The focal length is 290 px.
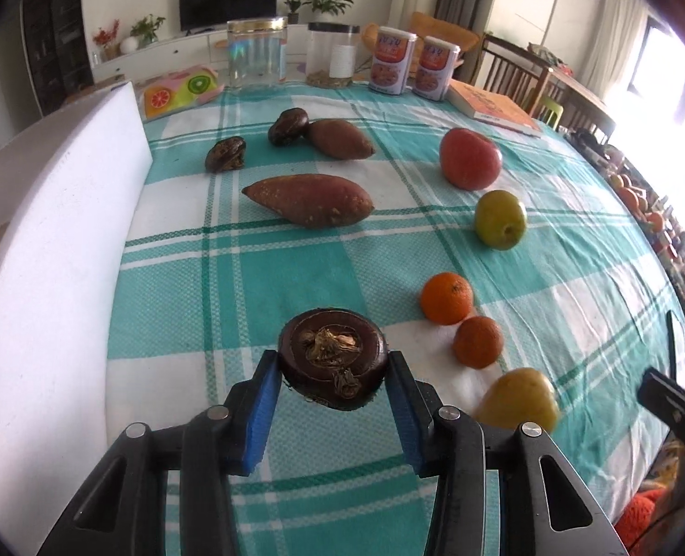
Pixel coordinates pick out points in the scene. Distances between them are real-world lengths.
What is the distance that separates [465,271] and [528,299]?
0.212 ft

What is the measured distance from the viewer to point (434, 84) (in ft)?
1.34

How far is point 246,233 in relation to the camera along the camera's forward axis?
20.1 centimetres

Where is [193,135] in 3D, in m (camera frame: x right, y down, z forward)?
(-0.175, -0.170, 0.277)

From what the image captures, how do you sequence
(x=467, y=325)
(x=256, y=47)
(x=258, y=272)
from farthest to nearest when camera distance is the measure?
(x=256, y=47) → (x=258, y=272) → (x=467, y=325)

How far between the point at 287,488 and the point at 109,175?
0.24 m

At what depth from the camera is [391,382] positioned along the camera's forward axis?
105 millimetres

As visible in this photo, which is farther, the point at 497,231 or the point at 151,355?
the point at 497,231

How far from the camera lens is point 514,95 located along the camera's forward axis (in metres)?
1.56

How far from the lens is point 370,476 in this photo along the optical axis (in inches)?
4.85

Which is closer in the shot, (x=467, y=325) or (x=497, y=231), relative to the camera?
(x=467, y=325)

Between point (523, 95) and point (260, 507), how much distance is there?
2403 mm

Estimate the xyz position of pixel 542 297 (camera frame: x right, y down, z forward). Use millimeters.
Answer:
(175, 16, 207)

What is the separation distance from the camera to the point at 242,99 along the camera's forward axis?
34.3 centimetres

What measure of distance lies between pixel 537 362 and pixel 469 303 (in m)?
0.08

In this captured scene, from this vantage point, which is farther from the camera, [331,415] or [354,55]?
[354,55]

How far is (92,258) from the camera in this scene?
13.1 centimetres

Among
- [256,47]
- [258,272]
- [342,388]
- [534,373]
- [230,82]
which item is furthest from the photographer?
[230,82]

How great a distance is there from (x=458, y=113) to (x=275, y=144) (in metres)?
0.35

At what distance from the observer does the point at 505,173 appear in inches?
12.47

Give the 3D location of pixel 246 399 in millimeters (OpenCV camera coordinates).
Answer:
(-30, 38, 82)

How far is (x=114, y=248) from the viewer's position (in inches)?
6.36

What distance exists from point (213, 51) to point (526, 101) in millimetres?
2512
